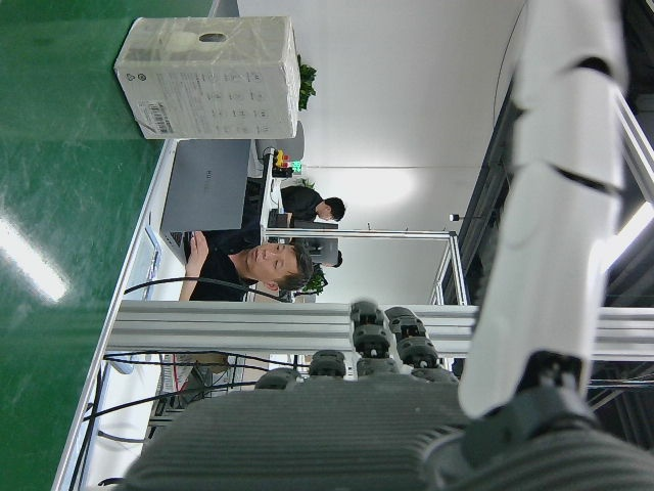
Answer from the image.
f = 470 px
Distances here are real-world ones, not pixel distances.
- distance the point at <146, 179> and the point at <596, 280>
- 0.410 m
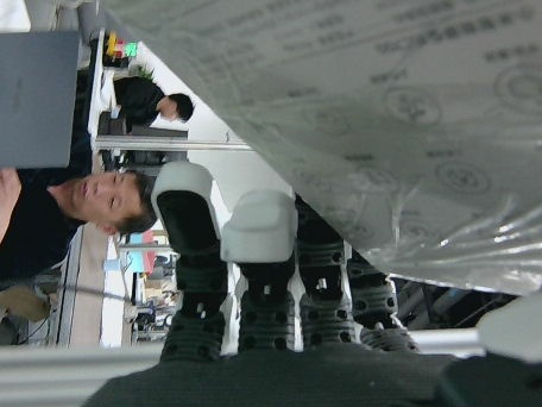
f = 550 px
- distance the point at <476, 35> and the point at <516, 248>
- 0.050 m
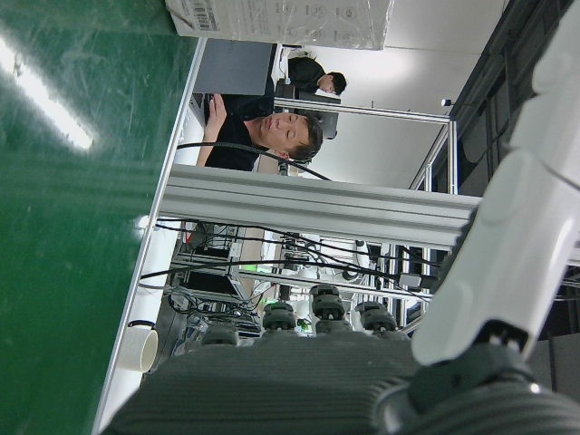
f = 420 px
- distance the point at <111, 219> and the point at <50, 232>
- 0.063 m
